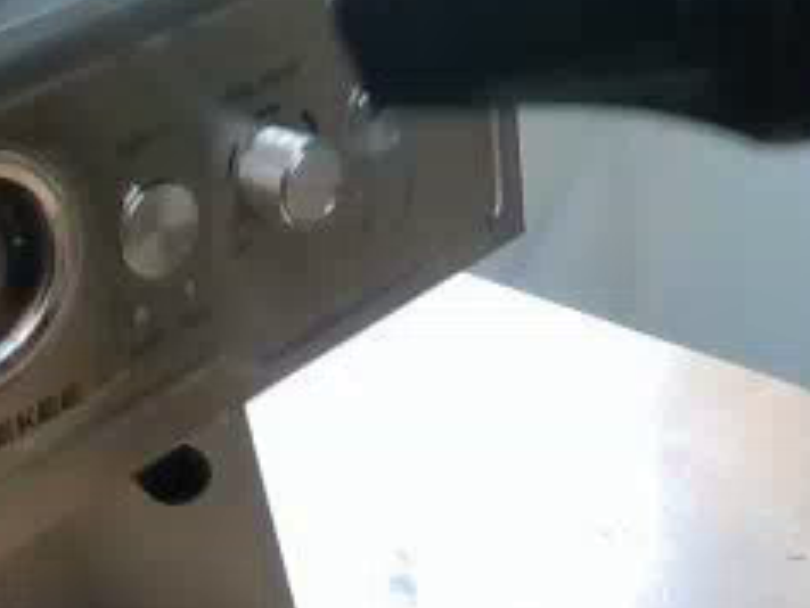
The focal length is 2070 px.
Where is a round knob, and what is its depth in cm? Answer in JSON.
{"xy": [285, 169], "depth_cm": 40.8}
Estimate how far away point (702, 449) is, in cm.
80.7
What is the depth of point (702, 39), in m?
0.24
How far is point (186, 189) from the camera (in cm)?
39.6
